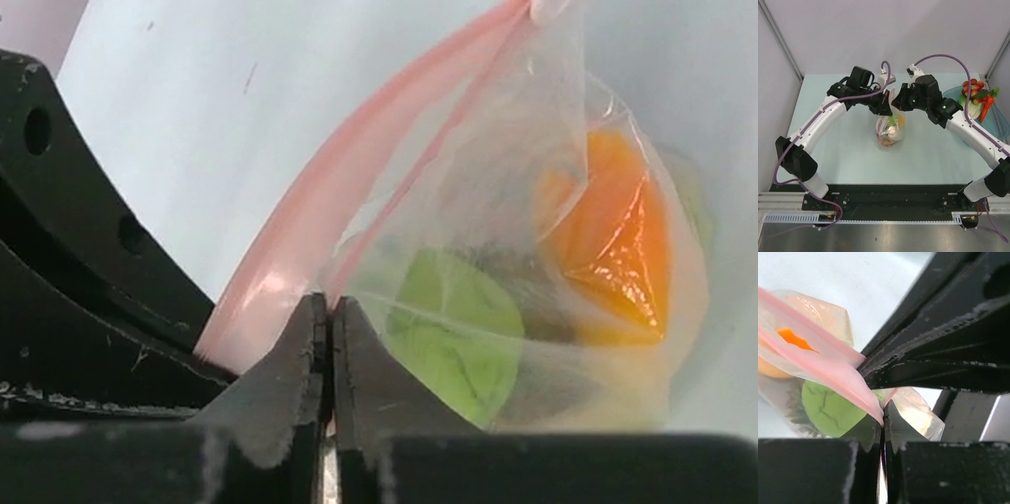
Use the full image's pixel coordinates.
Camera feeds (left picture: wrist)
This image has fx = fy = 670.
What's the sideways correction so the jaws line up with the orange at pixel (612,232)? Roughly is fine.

14 centimetres right

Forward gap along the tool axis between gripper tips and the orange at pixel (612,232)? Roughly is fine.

about 13 centimetres

